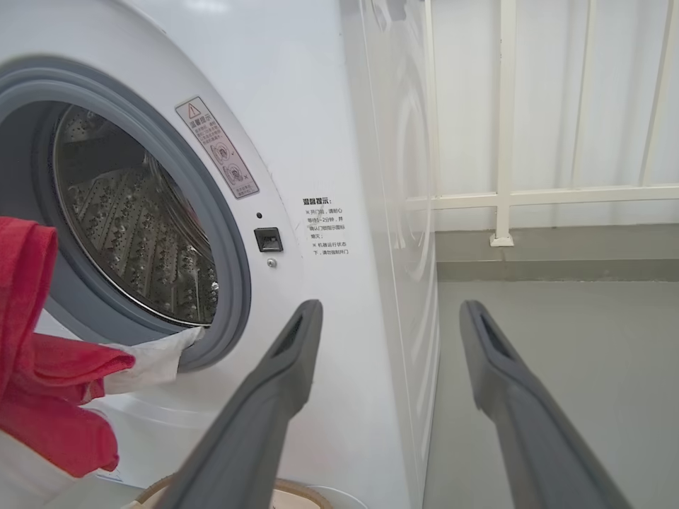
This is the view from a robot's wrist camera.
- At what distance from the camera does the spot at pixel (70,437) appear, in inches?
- 10 in
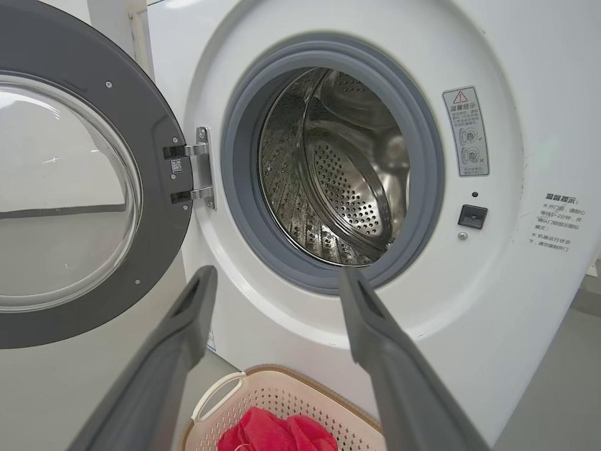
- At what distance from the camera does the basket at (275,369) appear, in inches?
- 21 in
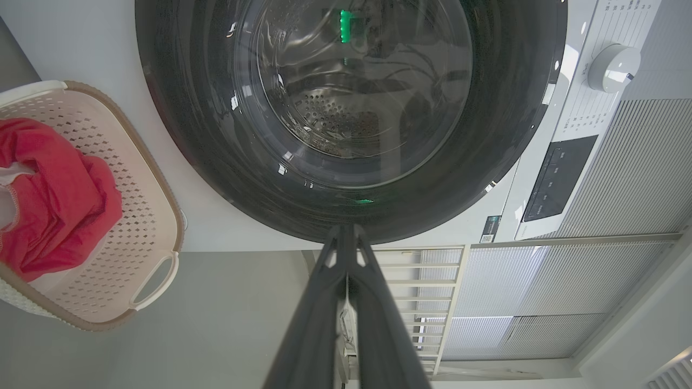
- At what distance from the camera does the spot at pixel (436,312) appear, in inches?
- 87 in
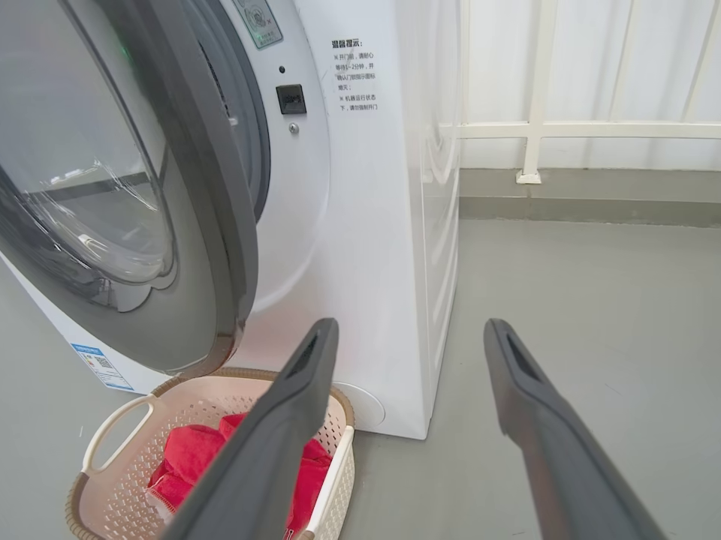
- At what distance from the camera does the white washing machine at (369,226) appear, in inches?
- 14 in
